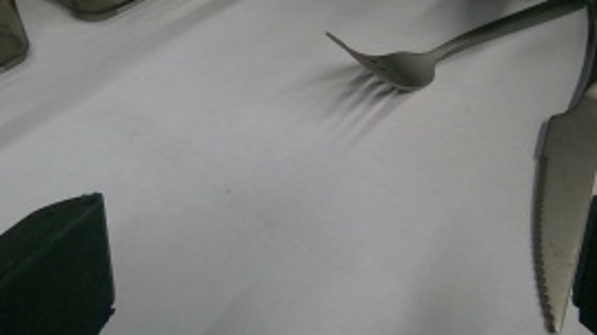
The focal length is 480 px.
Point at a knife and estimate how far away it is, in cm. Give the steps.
Pixel: (569, 154)
Opposite edges: (539, 153), (596, 165)
Size in pixels = √((596 − 539)² + (165 − 153)²) = 58 px
Physical size ≈ 2.2 cm
Depth = focal length × physical size ÷ size in pixels = 480 × 2.2 ÷ 58 = 18.2 cm
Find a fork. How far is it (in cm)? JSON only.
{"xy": [402, 69], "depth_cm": 20.7}
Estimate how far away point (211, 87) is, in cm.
18.6
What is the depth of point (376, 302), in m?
0.138
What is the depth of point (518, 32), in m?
0.244
